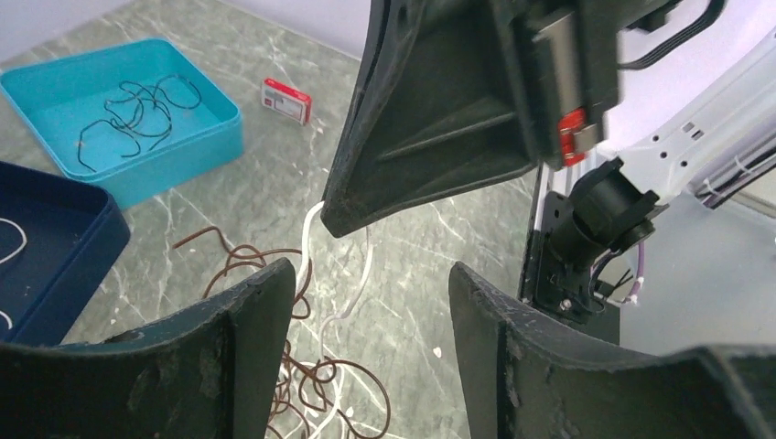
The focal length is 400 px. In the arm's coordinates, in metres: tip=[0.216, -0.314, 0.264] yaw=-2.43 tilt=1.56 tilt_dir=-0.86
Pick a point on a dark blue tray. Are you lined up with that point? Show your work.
Dark blue tray: at (66, 212)
Spot straight below the gripper: (318, 419)
Error right in the image ≈ -0.275 m
Error up in the image ≈ 0.171 m
Image right, in the arm's axes = (cos(yaw), sin(yaw)) = (cos(-2.43), sin(-2.43)) = (-0.757, -0.653)
Image up, in the arm's axes = (-sin(yaw), cos(yaw)) = (0.653, -0.757)
Move = error right × image right + error up × image up = -0.275 × (-0.757, -0.653) + 0.171 × (0.653, -0.757) = (0.320, 0.050) m
Goal = tip + move = (0.216, -0.314) + (0.320, 0.050) = (0.536, -0.264) m
Distance to move = √(0.320² + 0.050²) = 0.324 m
Lined up (within 0.02 m)? 0.324 ≥ 0.02, so no
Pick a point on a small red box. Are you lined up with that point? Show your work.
Small red box: at (284, 98)
Spot straight below the gripper: (318, 419)
Error right in the image ≈ -0.094 m
Error up in the image ≈ 0.384 m
Image right, in the arm's axes = (cos(yaw), sin(yaw)) = (cos(-2.43), sin(-2.43)) = (-0.757, -0.653)
Image up, in the arm's axes = (-sin(yaw), cos(yaw)) = (0.653, -0.757)
Move = error right × image right + error up × image up = -0.094 × (-0.757, -0.653) + 0.384 × (0.653, -0.757) = (0.322, -0.229) m
Goal = tip + move = (0.216, -0.314) + (0.322, -0.229) = (0.538, -0.543) m
Distance to move = √(0.322² + (-0.229)²) = 0.395 m
Lined up (within 0.02 m)? 0.395 ≥ 0.02, so no
